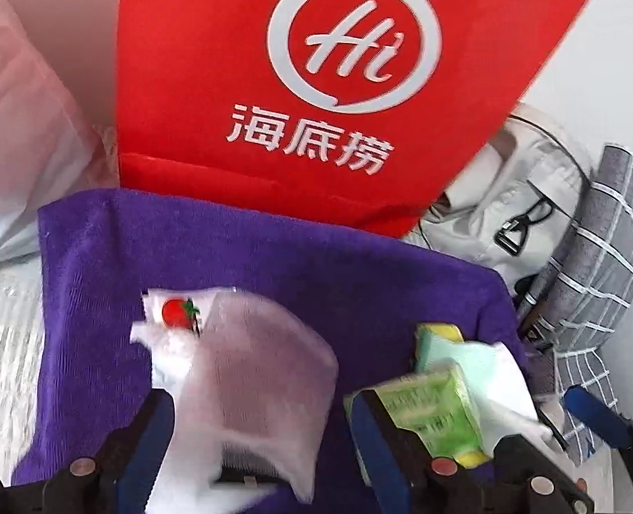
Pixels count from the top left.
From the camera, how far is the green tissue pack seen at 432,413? The camera is 7.1 inches from the green tissue pack seen at 432,413.
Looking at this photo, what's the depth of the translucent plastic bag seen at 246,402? Roughly 5.9 inches from the viewpoint.
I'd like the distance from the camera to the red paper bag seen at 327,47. 6.0 inches, roughly.
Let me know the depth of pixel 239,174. Close to 8.5 inches.
